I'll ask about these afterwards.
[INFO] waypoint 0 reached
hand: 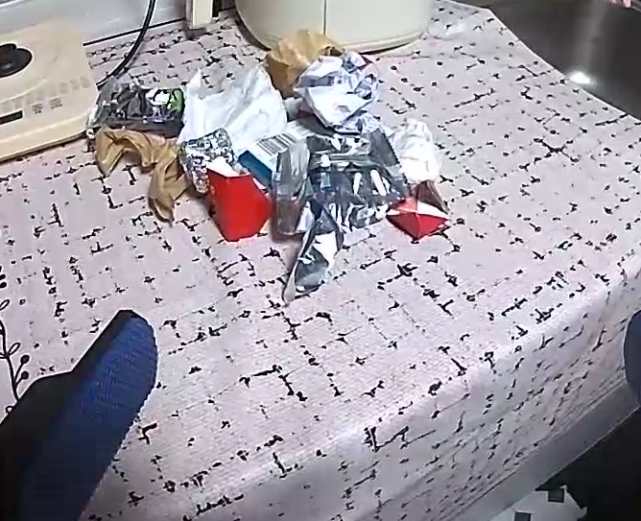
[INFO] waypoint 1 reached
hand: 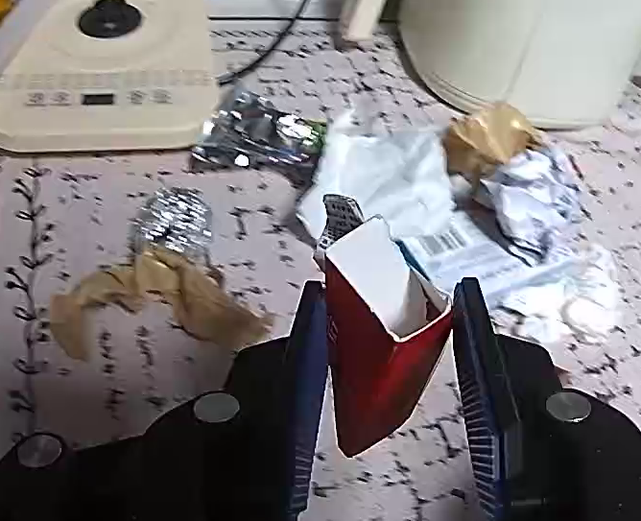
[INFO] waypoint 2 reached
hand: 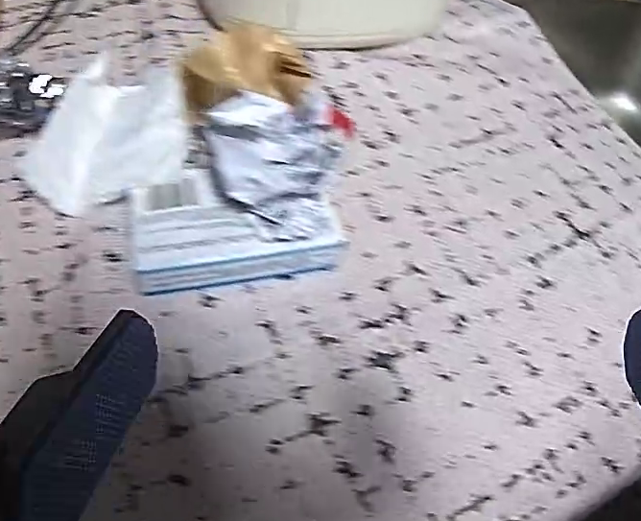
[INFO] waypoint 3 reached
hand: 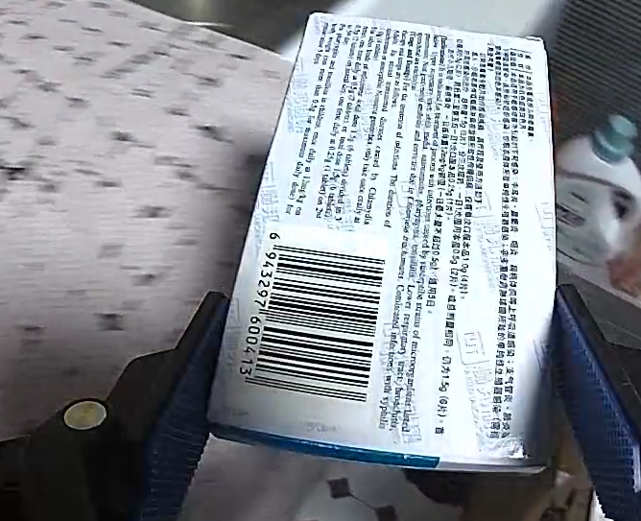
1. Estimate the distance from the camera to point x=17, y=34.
26.6 centimeters.
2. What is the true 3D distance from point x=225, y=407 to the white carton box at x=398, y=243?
4.7 centimeters.
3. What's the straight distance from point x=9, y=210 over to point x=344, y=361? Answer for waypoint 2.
21.1 centimeters.
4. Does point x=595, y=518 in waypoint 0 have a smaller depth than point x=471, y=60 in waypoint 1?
No.
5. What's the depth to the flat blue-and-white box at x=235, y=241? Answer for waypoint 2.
29.4 centimeters.
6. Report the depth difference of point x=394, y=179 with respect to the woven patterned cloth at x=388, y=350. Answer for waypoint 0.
6.7 centimeters.
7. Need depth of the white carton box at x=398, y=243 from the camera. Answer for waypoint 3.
11.8 centimeters.
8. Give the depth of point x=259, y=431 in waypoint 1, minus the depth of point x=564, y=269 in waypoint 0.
-31.4 centimeters.
